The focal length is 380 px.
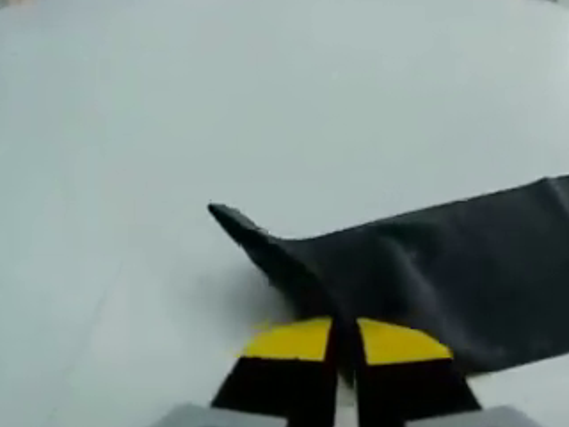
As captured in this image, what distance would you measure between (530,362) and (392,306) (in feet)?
0.26

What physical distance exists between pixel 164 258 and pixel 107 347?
0.206 feet

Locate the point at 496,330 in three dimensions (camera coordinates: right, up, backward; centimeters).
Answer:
(10.3, -6.2, -16.1)

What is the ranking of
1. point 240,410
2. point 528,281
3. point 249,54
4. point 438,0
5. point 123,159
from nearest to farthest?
point 240,410 → point 528,281 → point 123,159 → point 249,54 → point 438,0

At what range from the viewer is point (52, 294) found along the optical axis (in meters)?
0.19

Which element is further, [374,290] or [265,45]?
[265,45]

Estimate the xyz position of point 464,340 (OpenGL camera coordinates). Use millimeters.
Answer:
(84, -64, -159)

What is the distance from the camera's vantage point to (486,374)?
0.484 feet

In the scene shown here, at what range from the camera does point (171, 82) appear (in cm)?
36.7

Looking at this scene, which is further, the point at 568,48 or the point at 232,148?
the point at 568,48

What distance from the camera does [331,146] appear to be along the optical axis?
0.904 feet

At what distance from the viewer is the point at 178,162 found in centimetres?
27.1

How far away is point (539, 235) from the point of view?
0.647 feet

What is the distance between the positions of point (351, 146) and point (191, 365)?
19.0cm

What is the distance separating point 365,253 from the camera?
199mm

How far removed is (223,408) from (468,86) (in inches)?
14.83

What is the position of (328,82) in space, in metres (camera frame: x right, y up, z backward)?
(0.041, 0.127, -0.350)

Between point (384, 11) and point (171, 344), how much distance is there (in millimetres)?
574

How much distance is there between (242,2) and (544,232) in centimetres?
60.1

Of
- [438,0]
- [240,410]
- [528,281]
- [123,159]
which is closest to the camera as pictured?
[240,410]

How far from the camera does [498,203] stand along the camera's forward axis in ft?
0.72

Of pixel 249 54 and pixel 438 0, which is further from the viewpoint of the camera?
pixel 438 0

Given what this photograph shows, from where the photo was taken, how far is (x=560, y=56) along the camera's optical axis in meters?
0.42
